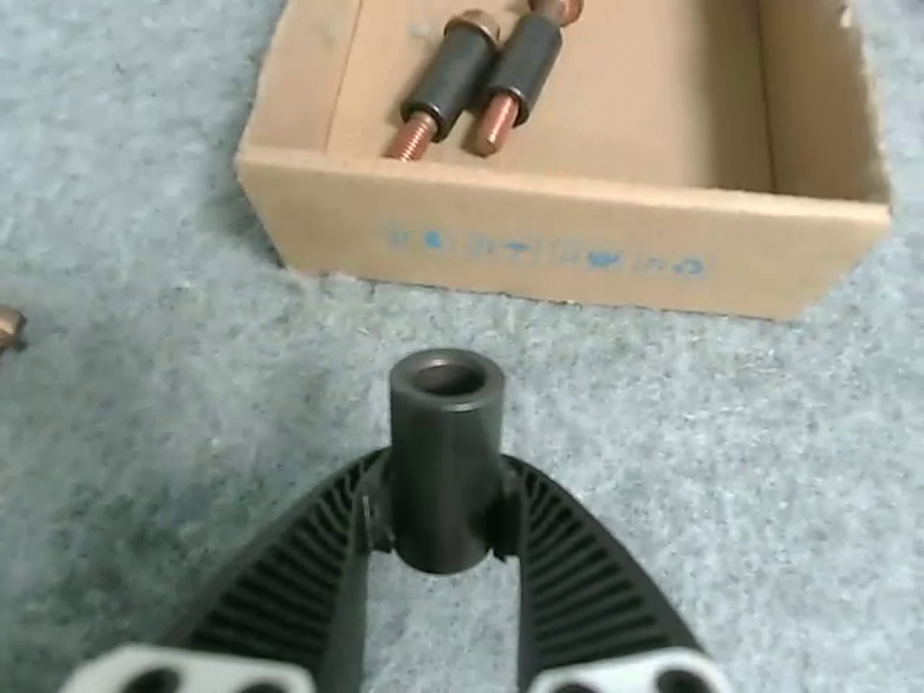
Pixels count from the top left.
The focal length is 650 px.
Which is it for the upright black sleeve at pixel (443, 432) to reach the box at pixel (565, 240): farther from the camera, or closer to it?
farther
So the gripper opens to 0.0092m. Is the upright black sleeve at pixel (443, 432) narrow enough for it? True or false?
False
Taking the upright black sleeve at pixel (443, 432) as the starting point, is the box at pixel (565, 240) up or down in the frame?
up
